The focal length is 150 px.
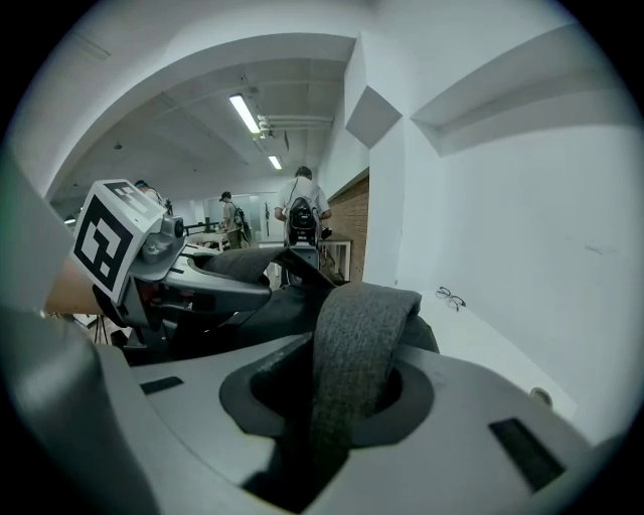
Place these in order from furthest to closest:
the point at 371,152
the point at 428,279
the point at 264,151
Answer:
the point at 264,151
the point at 371,152
the point at 428,279

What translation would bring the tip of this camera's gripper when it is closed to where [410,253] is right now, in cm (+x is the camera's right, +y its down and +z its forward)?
(40.8, -8.5, 51.8)

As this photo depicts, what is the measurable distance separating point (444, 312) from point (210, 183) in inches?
279.64

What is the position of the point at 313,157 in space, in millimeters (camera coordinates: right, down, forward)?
(-235, -3453, 4478)

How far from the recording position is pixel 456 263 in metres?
0.49

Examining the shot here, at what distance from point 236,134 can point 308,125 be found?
243.3cm

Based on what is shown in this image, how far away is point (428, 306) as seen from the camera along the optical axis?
0.49 m

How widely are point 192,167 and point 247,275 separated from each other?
24.036ft

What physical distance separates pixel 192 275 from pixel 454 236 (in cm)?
77.4

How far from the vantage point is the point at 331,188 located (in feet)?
8.97

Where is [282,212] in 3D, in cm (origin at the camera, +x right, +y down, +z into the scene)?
(-40.6, -51.5, 154.6)

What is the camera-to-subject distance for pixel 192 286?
0.10 meters

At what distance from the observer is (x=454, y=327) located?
0.36 metres

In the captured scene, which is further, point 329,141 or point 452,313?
point 329,141

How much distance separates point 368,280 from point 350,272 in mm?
1303

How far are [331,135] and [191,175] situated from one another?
557.7 cm

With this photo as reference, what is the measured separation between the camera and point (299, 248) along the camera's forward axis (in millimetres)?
1589

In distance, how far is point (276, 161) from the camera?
4432mm

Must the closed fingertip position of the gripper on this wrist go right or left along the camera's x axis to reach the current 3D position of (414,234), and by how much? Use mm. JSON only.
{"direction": "right", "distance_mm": 416}

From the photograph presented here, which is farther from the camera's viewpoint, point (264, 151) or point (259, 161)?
point (259, 161)

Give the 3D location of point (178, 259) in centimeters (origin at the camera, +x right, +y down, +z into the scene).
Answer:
(-13.9, -0.2, 11.7)

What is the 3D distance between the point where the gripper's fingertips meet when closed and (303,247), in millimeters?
1507

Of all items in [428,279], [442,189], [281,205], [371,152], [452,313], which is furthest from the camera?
[281,205]

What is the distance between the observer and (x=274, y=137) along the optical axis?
9.504 feet

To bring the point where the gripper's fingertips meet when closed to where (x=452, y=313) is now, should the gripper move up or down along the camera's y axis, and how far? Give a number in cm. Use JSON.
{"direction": "down", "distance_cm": 13.3}

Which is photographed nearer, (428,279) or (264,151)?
(428,279)

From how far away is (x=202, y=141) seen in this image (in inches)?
121.13
